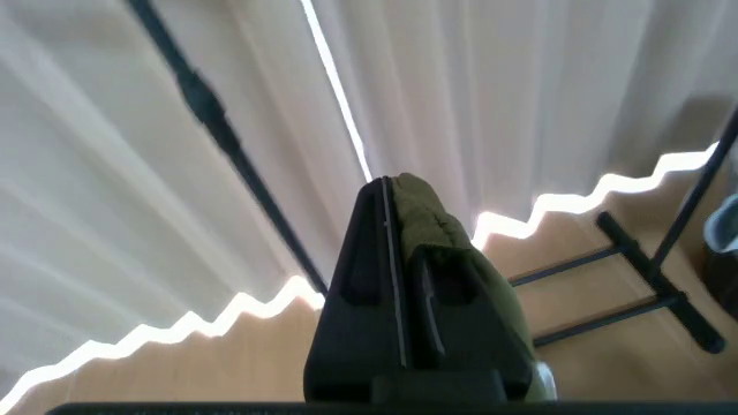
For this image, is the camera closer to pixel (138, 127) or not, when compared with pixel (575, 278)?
Yes

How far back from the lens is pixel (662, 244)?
890 mm

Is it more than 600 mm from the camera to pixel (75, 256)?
Yes

